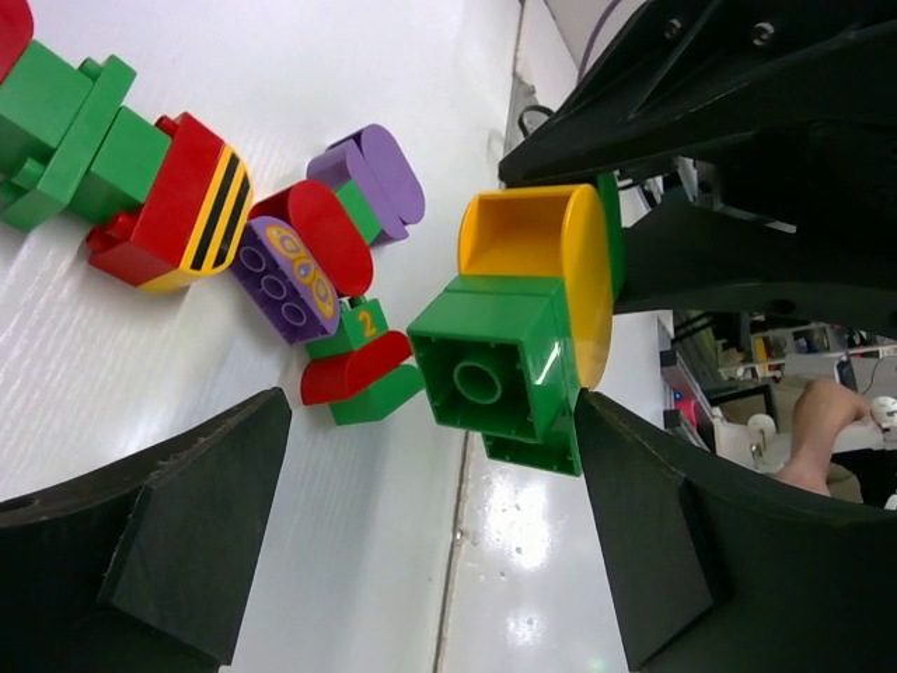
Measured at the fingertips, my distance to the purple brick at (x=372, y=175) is 8 inches.
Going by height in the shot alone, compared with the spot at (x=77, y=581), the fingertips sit higher.
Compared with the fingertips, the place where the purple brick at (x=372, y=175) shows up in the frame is higher.
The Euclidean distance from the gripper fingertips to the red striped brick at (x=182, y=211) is 5 inches.
